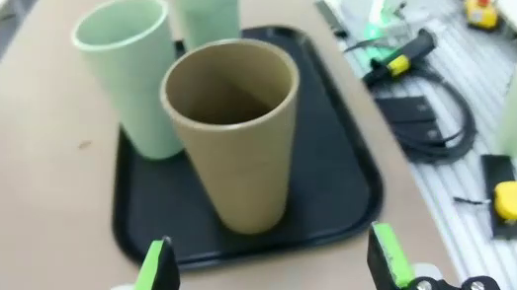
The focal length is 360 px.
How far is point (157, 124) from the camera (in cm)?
34.2
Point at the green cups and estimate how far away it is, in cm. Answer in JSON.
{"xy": [129, 74], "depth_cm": 28.4}
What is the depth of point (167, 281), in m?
0.12
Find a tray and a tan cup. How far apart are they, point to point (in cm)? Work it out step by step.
Tray: at (332, 169), depth: about 35.8 cm
Tan cup: at (234, 132), depth: about 19.7 cm
Difference across the image: about 10.3 cm
Depth difference = 35.8 - 19.7 = 16.1 cm
Distance = sqrt(difference across the image^2 + depth difference^2) = sqrt(10.3^2 + 16.1^2) = 19.1 cm
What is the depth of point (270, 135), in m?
0.21
